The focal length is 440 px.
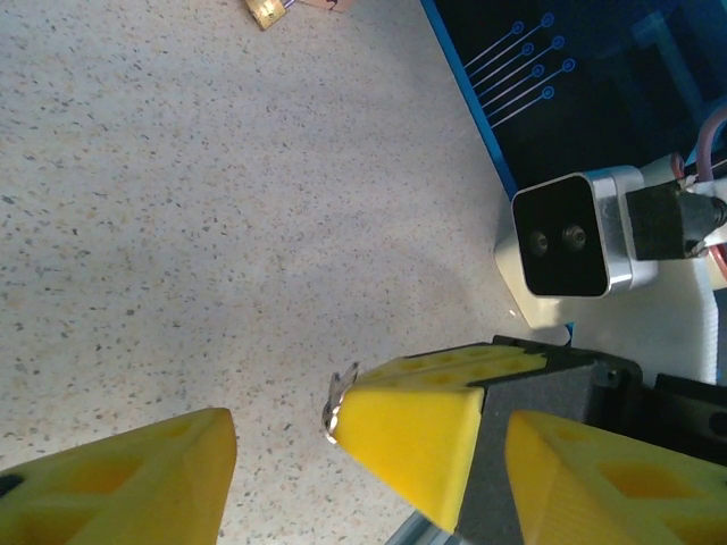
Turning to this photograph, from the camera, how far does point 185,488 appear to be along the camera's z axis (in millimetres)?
71

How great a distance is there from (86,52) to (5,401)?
19.9 cm

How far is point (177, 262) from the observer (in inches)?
9.94

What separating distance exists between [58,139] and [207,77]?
0.399 feet

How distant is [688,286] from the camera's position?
0.451 feet

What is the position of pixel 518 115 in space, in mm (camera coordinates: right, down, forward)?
(240, -243, 682)

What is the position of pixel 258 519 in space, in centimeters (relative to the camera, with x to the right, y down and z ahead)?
(-5.6, 13.2, 23.4)

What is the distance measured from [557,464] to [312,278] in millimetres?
262

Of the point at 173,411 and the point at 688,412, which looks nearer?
the point at 688,412

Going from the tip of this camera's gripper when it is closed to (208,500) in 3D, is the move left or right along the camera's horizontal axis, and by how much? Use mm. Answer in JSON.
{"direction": "left", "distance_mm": 30}

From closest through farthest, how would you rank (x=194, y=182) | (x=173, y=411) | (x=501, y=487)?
(x=501, y=487)
(x=173, y=411)
(x=194, y=182)

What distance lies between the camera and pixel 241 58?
348 mm

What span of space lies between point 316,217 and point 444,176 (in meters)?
0.229

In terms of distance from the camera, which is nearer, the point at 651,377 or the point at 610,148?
the point at 651,377

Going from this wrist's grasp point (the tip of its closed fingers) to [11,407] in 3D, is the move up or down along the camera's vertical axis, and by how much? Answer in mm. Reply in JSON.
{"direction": "down", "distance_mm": 22}

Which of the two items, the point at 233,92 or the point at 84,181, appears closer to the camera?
the point at 84,181

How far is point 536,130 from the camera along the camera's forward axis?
66.9 centimetres

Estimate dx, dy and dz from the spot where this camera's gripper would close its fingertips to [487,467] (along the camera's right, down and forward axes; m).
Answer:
(0.029, 0.013, 0.013)

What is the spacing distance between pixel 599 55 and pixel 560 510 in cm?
69.2

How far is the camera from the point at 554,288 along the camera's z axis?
6.13 inches

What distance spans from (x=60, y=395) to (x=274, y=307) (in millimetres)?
126

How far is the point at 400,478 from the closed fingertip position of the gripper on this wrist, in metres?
0.023

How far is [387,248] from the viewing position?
0.396 meters

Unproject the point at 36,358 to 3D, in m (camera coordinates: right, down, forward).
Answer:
(-0.143, 0.038, 0.192)

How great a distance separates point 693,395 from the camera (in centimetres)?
12.0

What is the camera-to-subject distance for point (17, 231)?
0.203m

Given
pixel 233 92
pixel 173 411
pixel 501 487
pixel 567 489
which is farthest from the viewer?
pixel 233 92
